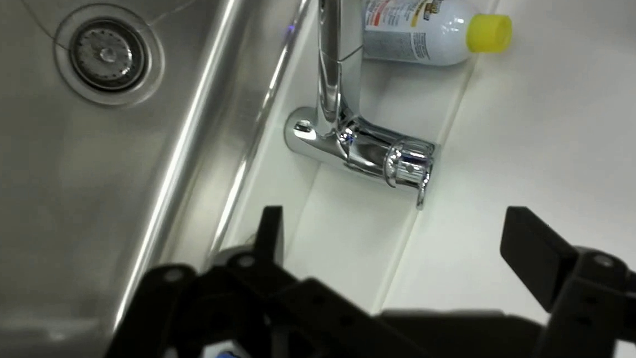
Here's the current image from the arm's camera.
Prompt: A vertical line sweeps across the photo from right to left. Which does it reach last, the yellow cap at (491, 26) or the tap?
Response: the tap

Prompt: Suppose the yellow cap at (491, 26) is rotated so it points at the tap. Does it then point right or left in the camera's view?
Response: left

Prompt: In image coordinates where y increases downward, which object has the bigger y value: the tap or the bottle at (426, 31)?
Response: the tap

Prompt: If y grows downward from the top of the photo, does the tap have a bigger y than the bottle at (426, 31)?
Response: yes

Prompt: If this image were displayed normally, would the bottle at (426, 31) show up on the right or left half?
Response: right

